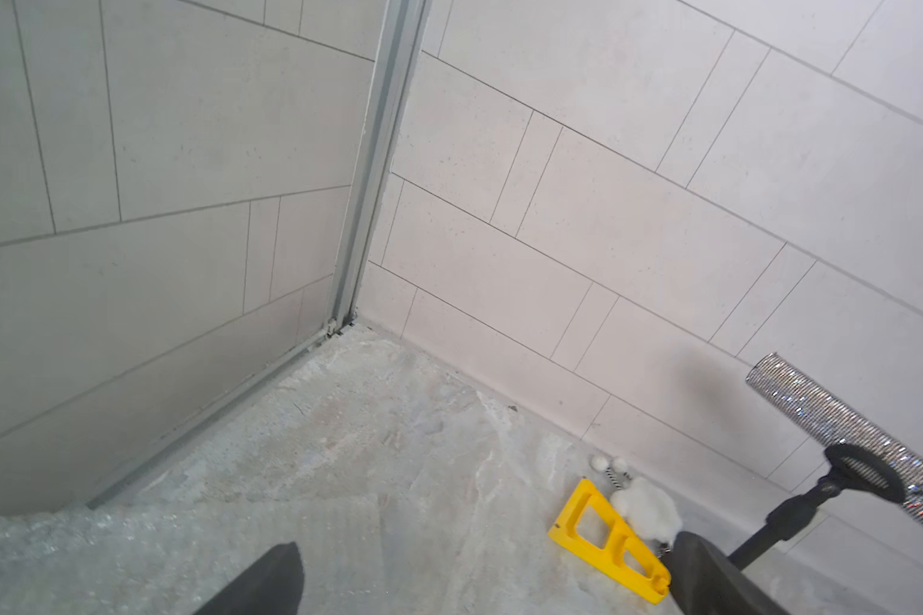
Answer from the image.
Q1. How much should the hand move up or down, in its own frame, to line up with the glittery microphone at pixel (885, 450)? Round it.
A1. down by 17 cm

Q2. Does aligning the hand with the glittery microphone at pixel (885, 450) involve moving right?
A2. yep

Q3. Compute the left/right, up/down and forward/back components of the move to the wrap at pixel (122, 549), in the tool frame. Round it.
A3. left by 24 cm / down by 15 cm / forward by 10 cm

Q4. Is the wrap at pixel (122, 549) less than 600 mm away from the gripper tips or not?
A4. yep

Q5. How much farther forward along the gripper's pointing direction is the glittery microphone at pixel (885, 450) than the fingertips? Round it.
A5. 20 cm

